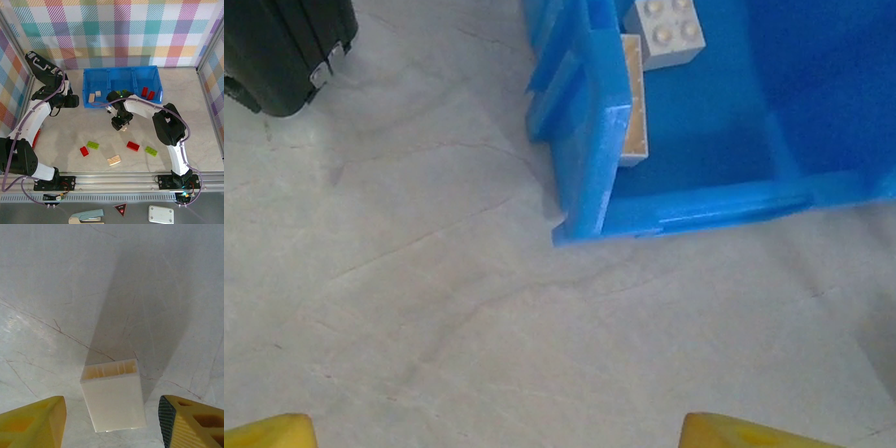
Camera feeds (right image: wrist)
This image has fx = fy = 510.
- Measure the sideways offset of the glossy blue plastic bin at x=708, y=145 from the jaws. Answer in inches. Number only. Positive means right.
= +5
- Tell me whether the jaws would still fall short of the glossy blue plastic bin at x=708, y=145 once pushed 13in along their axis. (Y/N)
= N
